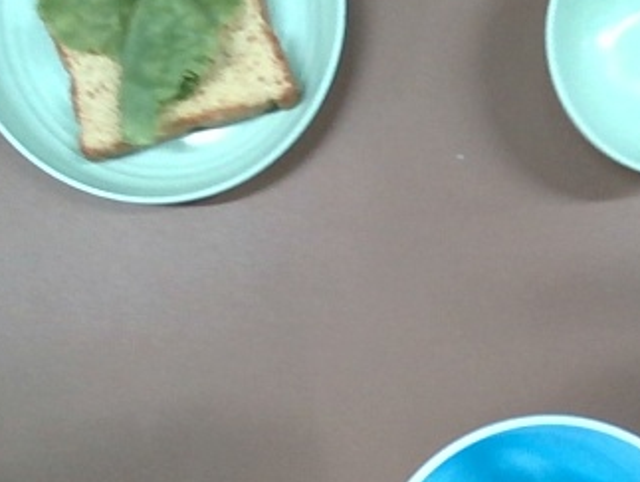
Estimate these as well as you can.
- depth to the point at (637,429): 404 millimetres.
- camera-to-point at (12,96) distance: 435 millimetres.
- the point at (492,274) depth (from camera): 416 millimetres.
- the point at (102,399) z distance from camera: 442 millimetres.
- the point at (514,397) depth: 413 millimetres.
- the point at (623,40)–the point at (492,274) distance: 140 millimetres.
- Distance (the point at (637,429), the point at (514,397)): 72 millimetres.
